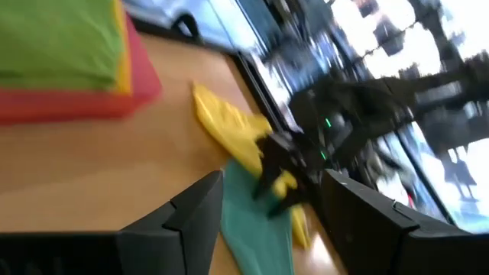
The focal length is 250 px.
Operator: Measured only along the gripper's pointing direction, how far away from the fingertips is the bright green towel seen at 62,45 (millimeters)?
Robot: Estimated 168 millimeters.
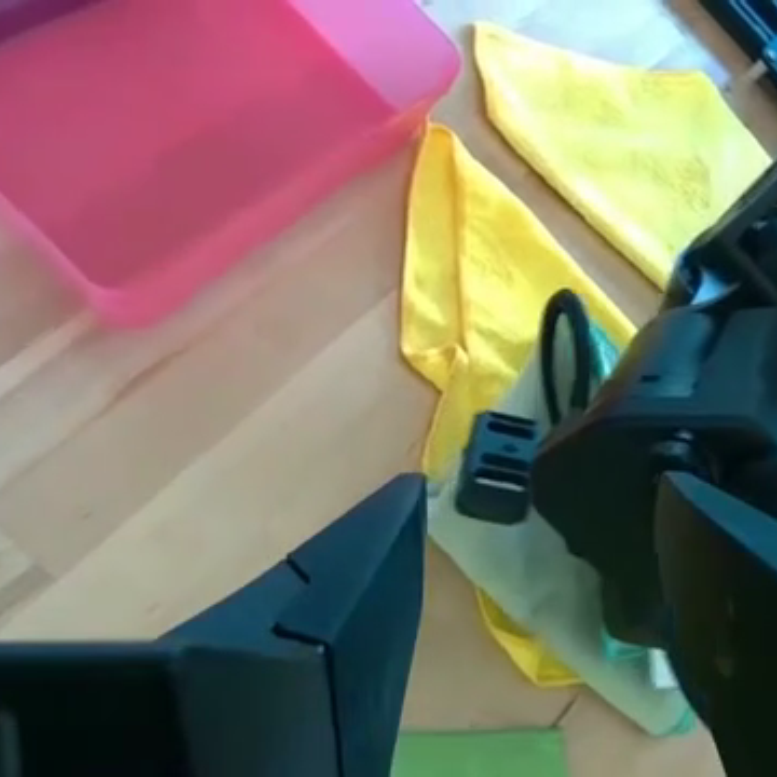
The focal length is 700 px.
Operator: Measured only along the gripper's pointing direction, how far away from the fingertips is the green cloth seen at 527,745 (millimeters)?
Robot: Estimated 190 millimeters.
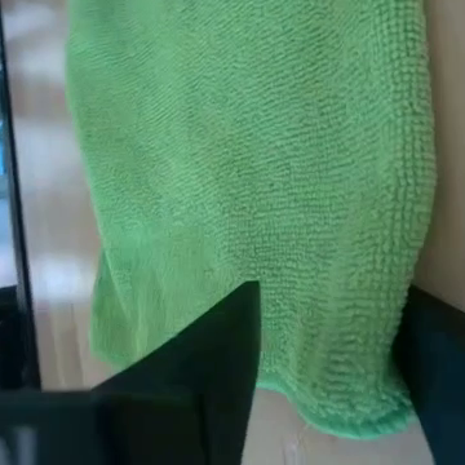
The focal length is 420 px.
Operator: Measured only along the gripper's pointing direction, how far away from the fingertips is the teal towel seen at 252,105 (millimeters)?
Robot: Estimated 39 millimeters.
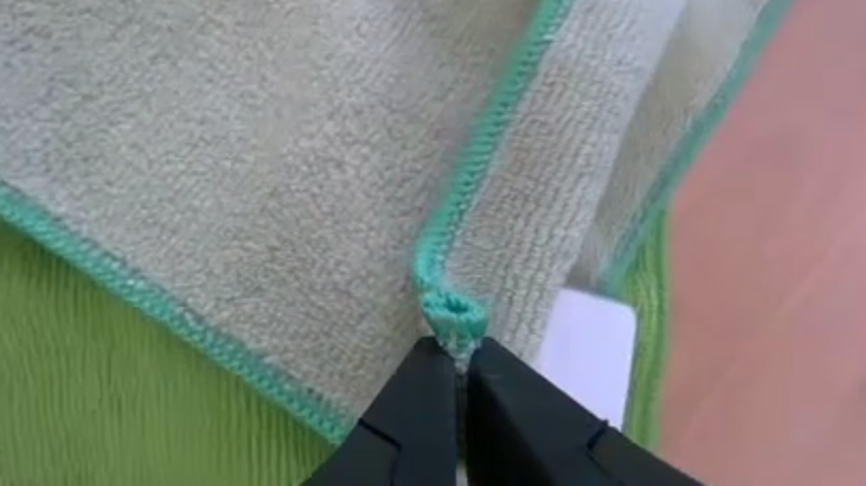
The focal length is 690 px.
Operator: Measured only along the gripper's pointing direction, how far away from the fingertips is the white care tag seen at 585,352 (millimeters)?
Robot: Estimated 56 millimeters.
